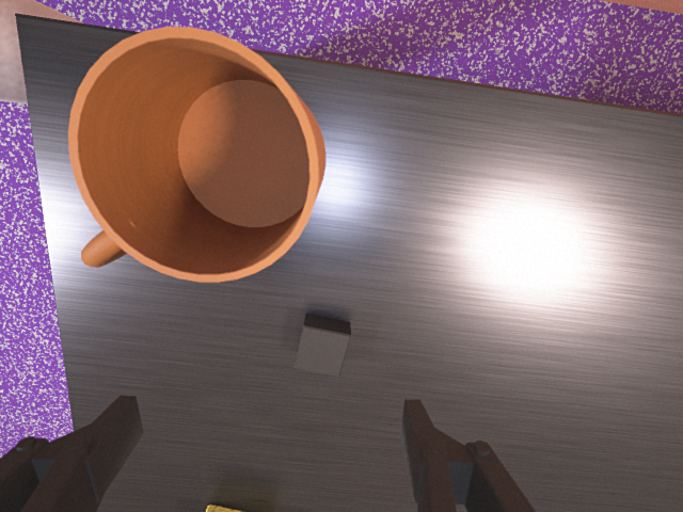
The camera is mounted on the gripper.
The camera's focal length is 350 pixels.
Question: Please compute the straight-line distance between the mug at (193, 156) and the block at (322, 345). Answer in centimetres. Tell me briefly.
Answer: About 13.4cm, straight-line.

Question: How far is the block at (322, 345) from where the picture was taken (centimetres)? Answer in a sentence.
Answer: The depth is 21.5cm.

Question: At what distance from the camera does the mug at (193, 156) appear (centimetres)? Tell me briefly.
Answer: 19.2cm.

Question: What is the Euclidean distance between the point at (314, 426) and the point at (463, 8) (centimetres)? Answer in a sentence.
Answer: I get 93.1cm.

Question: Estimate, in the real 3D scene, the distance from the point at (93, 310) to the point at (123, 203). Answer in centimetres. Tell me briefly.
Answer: roughly 12.9cm

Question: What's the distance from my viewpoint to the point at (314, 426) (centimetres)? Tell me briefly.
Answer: Depth: 25.8cm.

